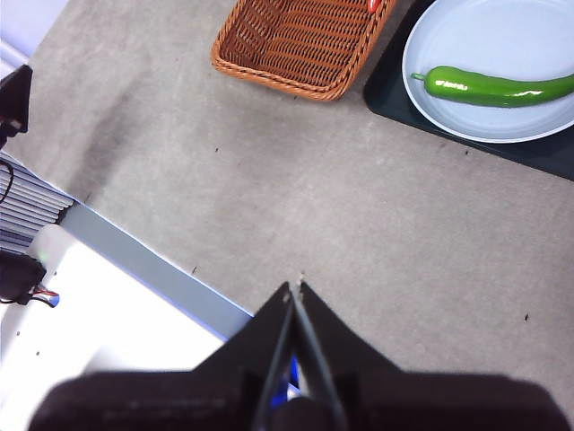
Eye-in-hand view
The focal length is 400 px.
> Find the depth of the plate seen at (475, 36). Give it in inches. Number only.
17.0
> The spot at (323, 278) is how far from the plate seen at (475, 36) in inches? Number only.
12.0
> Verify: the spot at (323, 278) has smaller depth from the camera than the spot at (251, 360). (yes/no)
no
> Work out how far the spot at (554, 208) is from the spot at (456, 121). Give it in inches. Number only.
4.9
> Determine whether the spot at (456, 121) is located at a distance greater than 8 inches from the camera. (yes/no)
yes
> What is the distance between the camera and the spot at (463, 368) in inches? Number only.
13.9
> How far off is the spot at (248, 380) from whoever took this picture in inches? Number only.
2.4
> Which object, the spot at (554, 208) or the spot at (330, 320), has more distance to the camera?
spot at (554, 208)
